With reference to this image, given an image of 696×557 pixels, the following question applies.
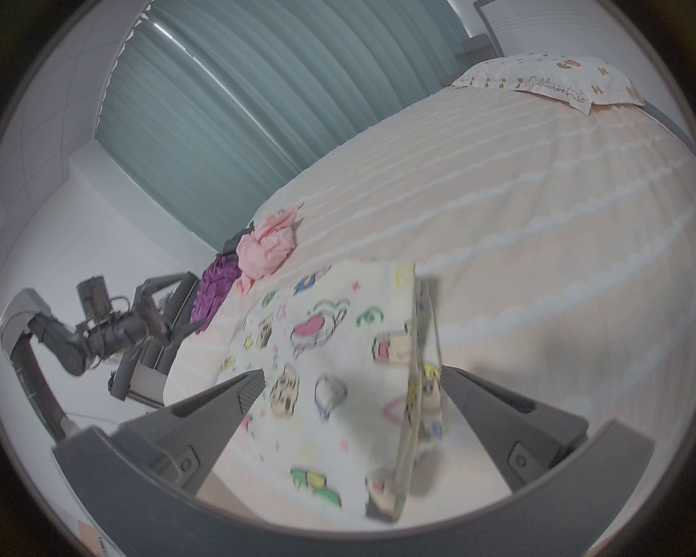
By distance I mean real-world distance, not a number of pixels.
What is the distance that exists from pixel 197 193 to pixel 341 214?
2.105 metres

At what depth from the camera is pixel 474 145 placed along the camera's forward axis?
0.252 m

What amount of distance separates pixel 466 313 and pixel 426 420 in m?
0.087

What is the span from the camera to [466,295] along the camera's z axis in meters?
0.145

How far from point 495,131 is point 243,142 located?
1.728 metres

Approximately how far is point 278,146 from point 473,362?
1736 mm

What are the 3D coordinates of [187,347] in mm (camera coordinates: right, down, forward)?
(-643, 273, 582)

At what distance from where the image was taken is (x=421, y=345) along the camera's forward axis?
13.8cm

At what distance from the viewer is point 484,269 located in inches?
5.73

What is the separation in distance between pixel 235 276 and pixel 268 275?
25.3cm

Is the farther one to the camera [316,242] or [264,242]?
[264,242]

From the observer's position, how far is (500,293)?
0.127 meters

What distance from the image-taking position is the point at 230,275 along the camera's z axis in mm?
584

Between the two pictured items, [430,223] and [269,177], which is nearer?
[430,223]

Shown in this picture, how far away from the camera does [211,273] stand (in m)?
0.581

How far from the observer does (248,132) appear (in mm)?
1152

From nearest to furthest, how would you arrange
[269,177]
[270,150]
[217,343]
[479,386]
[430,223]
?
[479,386]
[430,223]
[217,343]
[270,150]
[269,177]

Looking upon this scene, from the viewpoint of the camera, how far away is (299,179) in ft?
3.429

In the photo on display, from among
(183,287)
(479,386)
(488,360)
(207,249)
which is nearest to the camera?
(479,386)

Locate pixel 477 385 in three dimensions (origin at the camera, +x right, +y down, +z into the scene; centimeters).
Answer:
(5.4, 4.4, 6.2)

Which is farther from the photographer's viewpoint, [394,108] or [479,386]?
[394,108]

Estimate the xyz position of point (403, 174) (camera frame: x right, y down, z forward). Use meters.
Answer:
(0.107, -0.203, 0.326)

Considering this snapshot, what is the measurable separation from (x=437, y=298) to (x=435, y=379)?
71 millimetres
